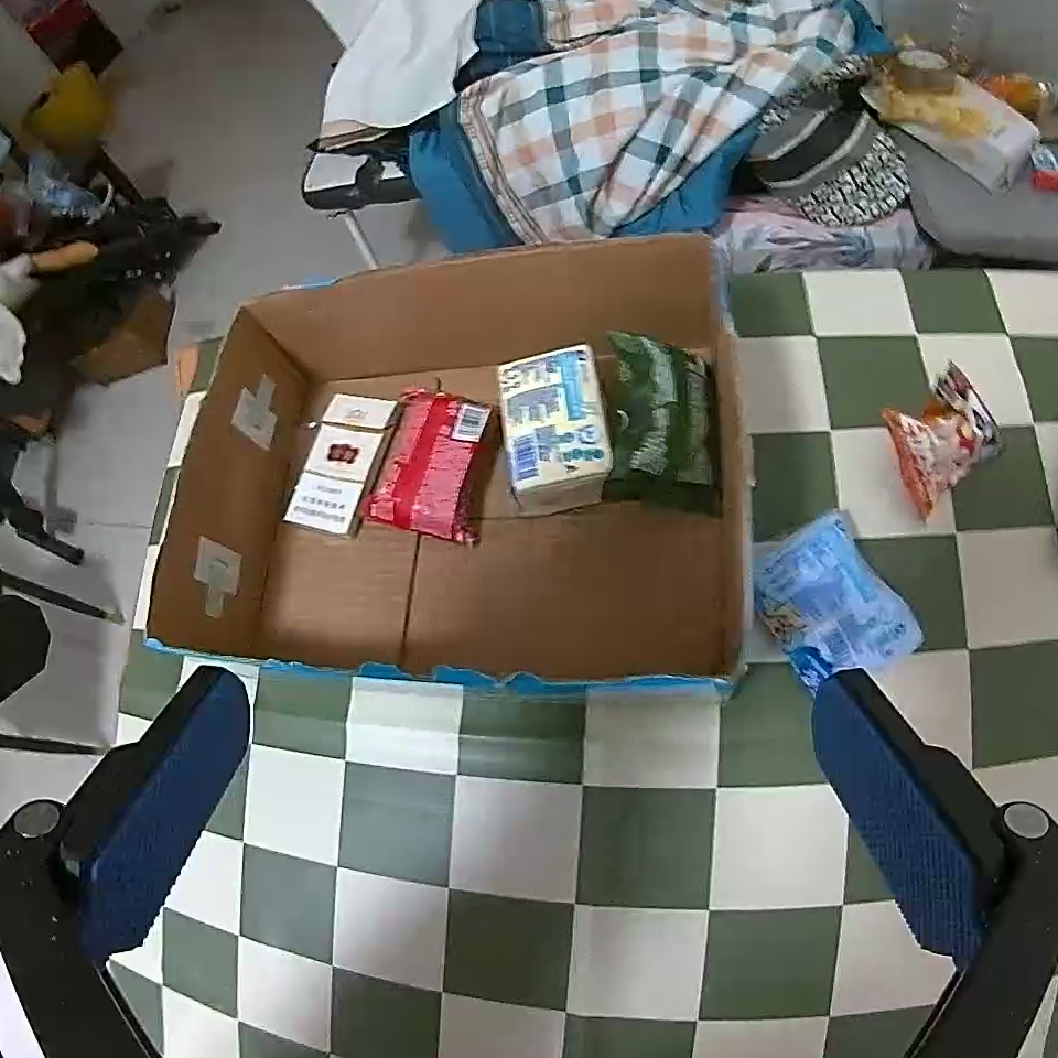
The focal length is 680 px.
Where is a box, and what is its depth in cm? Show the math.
Location: (554, 419)
Edges: (541, 354), (567, 509)
Size in the image = sqrt((567 - 541)^2 + (509 - 354)^2) = 157 px
Actual size ≈ 10.0 cm
Distance from the camera = focal length * actual size / size in the image = 680 * 10.0 / 157 = 43.3 cm
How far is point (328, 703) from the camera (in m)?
0.43
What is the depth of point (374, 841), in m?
0.39
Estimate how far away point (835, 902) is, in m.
0.30
